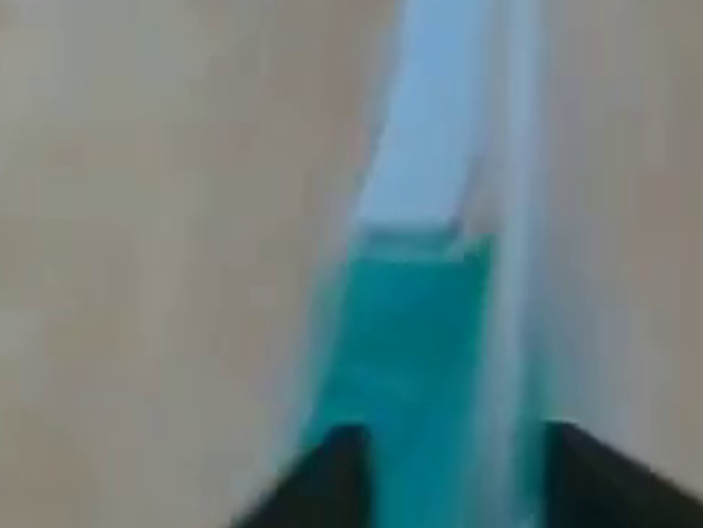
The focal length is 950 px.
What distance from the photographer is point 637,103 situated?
0.266 metres

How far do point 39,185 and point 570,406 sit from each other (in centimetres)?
14.4

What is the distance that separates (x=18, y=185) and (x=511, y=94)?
0.439 ft

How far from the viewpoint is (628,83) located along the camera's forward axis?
269 mm

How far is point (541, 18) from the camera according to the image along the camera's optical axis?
278 mm

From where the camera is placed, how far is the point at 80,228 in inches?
9.38

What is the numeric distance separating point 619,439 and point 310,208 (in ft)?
0.314

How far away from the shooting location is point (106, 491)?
8.19 inches

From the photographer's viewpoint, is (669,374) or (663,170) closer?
(669,374)

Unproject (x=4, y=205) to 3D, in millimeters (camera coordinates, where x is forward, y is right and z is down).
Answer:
(240, -87, -14)

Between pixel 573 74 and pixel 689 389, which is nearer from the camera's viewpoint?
pixel 689 389

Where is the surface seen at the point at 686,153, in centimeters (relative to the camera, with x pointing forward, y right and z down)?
(25.9, 9.2, -3.0)

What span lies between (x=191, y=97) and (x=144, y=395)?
3.34 inches

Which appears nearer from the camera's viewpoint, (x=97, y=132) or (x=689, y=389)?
(x=689, y=389)

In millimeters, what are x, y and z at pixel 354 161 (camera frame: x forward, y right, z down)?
(252, 1, -27)

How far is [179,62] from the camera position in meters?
0.263

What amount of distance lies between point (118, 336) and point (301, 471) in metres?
0.145

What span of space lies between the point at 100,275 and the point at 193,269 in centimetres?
2.3

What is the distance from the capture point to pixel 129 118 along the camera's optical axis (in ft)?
0.834

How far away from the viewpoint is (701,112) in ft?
0.874

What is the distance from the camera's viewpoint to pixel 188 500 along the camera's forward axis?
207mm
